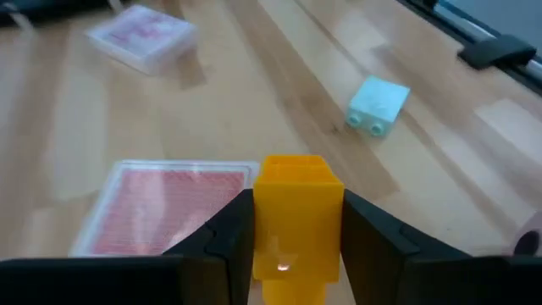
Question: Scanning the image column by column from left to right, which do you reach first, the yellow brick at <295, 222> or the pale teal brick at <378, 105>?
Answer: the yellow brick

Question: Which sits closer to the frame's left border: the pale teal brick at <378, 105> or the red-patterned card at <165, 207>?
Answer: the red-patterned card

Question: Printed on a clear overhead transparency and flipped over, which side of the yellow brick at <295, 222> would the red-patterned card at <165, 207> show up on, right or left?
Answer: right

